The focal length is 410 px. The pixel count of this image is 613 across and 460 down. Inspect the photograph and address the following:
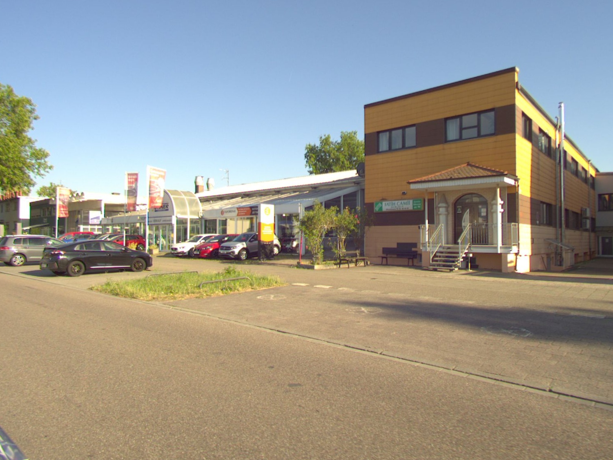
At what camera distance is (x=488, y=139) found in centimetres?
1887

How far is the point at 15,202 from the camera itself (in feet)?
231

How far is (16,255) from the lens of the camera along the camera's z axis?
22.1 m

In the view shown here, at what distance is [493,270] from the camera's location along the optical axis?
16819 millimetres

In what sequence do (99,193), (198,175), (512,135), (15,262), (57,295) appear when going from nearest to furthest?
(57,295)
(512,135)
(15,262)
(99,193)
(198,175)

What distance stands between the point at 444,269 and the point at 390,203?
6536mm

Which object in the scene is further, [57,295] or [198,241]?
[198,241]

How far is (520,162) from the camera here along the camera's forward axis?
1854cm

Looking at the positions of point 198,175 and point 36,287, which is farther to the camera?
point 198,175

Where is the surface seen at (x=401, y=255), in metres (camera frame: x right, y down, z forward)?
(5.10, 1.32, 21.86)

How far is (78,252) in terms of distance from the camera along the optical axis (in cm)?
1661

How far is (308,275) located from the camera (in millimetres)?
14073

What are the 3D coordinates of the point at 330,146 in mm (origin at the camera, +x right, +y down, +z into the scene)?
(4145, -13892, 69058)

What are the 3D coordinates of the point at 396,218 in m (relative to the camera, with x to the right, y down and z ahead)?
(4.89, -0.61, 22.11)

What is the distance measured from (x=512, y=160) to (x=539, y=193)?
445 cm

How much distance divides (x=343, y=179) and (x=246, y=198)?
8.38 meters

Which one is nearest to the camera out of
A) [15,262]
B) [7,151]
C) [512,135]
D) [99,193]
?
[512,135]

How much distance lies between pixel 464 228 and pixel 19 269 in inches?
801

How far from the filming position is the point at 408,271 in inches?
606

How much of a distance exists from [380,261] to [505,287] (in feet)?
36.6

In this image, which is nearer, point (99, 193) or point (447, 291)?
point (447, 291)

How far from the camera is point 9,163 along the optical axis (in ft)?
132

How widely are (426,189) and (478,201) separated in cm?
259
